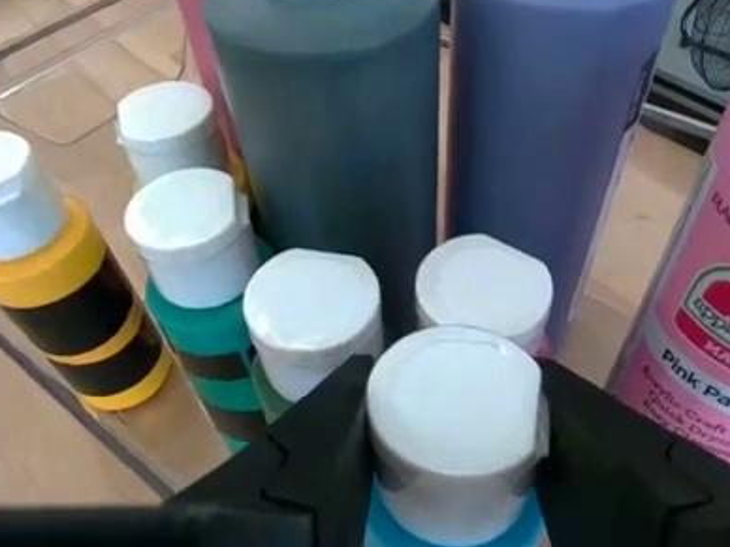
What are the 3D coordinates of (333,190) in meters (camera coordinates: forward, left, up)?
(0.140, 0.007, 0.019)

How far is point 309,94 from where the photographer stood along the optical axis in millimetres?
121

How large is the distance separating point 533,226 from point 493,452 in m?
0.09

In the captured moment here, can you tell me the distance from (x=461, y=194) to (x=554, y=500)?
0.320 feet

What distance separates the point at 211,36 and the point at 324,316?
0.06 meters

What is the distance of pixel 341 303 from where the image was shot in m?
0.12

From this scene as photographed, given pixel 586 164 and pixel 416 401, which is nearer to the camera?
pixel 416 401

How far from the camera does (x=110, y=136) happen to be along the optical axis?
331 mm

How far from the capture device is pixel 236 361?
157mm

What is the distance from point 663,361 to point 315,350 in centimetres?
8.2

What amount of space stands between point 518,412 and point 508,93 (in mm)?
79

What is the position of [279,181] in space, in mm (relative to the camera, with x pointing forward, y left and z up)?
(141, 19, 21)

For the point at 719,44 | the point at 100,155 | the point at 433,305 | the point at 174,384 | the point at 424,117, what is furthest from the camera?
the point at 719,44

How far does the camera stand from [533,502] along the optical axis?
9.9 centimetres

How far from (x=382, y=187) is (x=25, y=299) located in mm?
103

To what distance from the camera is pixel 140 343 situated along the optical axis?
0.682 feet

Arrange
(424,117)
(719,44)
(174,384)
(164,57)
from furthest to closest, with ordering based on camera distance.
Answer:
(719,44), (164,57), (174,384), (424,117)

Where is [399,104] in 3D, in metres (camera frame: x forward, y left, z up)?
(0.128, -0.007, 0.035)

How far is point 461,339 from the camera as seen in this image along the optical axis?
9.5 cm

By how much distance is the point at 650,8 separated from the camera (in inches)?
4.74

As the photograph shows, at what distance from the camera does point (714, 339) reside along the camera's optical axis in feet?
0.40

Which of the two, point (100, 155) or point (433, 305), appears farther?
point (100, 155)

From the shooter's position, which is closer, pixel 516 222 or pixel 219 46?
pixel 219 46
